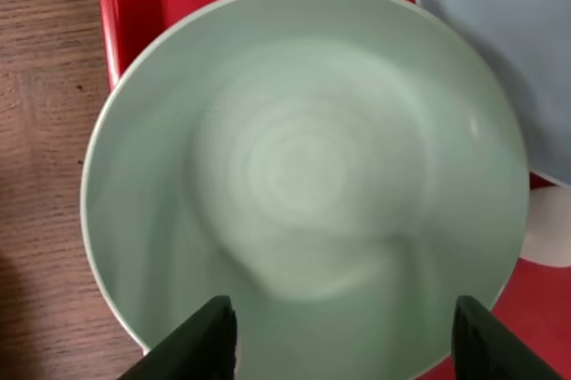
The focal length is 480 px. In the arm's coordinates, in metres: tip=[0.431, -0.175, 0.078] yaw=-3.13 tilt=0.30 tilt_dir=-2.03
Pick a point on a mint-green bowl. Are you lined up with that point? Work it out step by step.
Mint-green bowl: pixel (306, 178)
Spot straight below the gripper: (313, 202)
Error right in the image ≈ -0.003 m
Error up in the image ≈ 0.009 m
Image right, in the arm's axes = (cos(yaw), sin(yaw)) = (cos(-3.13), sin(-3.13)) = (-1.000, -0.012)
Image up, in the arm's axes = (-sin(yaw), cos(yaw)) = (0.012, -1.000)
Move = error right × image right + error up × image up = -0.003 × (-1.000, -0.012) + 0.009 × (0.012, -1.000) = (0.003, -0.009) m
Goal = tip + move = (0.431, -0.175) + (0.003, -0.009) = (0.434, -0.184) m
Distance to move = √(0.003² + (-0.009)²) = 0.009 m
Lined up (within 0.02 m)? 0.009 < 0.02, so yes
